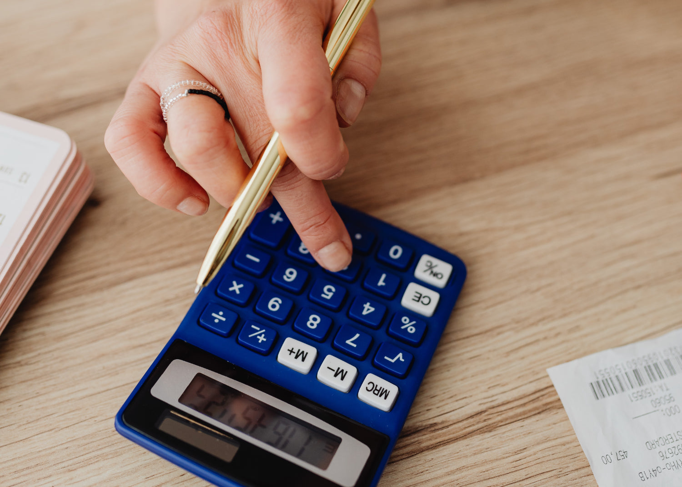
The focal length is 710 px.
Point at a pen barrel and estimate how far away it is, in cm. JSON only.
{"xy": [243, 208], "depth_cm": 22.2}
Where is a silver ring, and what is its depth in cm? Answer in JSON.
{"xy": [183, 94], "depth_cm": 23.3}
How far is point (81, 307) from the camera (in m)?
0.260
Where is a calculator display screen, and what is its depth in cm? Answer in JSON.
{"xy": [260, 421], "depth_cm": 23.3}
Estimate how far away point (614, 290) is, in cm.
26.7
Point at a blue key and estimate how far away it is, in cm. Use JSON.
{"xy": [270, 226], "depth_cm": 27.1}
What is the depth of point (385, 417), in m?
0.235
